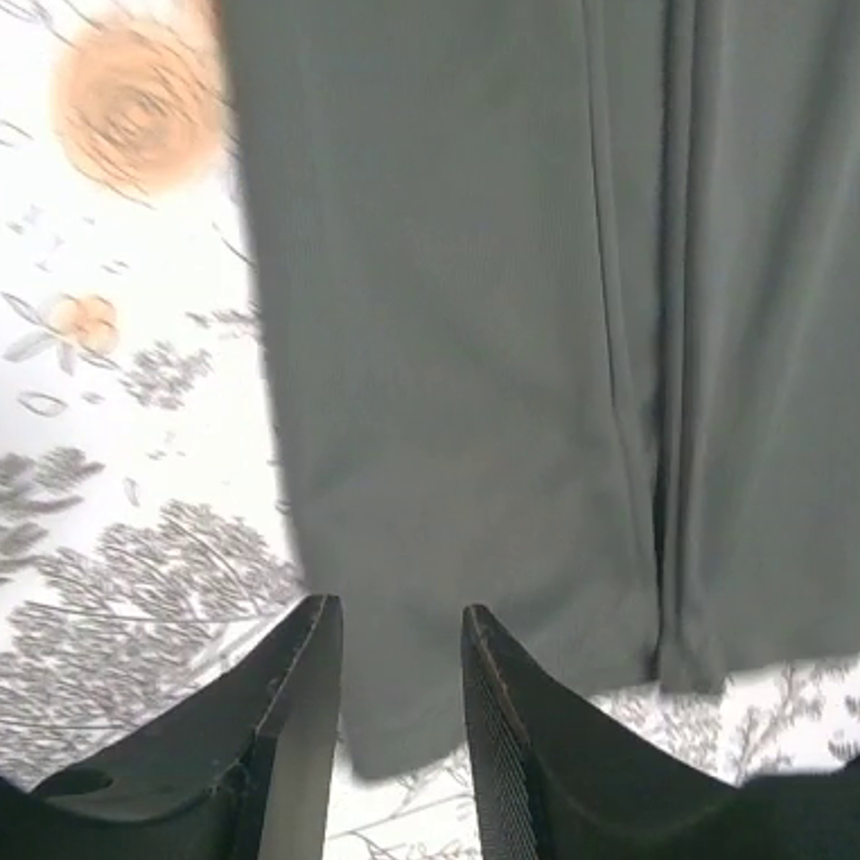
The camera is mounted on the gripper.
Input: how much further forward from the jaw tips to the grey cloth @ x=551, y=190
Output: 152 millimetres.
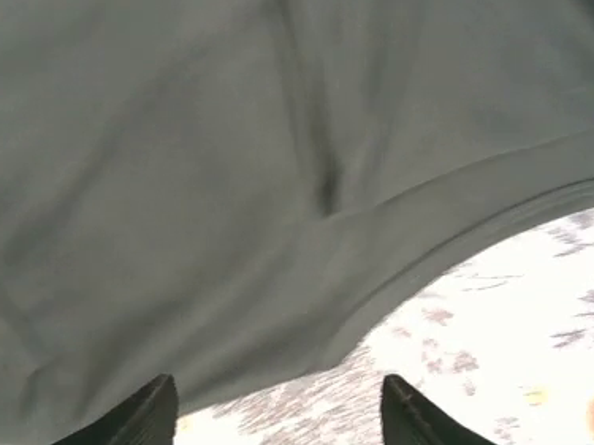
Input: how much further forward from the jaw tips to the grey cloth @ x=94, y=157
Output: 121 millimetres.
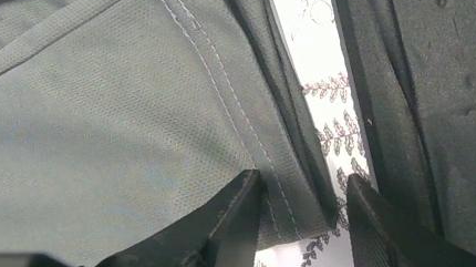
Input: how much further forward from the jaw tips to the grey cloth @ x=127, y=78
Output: 42 millimetres.
